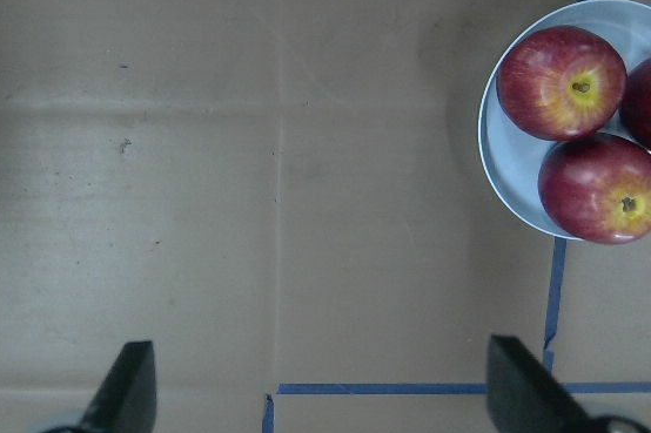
the apple at (x=561, y=79) left-right offset from the fingertips - 171 mm right
the plate at (x=511, y=154) horizontal side vs hand - Right
forward gap from the jaw tips along the approach axis to the plate at (x=511, y=154) - 264 mm
Wrist image vertical direction from the gripper's centerline for the apple at (x=561, y=79) - Up
the apple at (x=561, y=79) forward offset from the fingertips along the approach axis - 200 mm
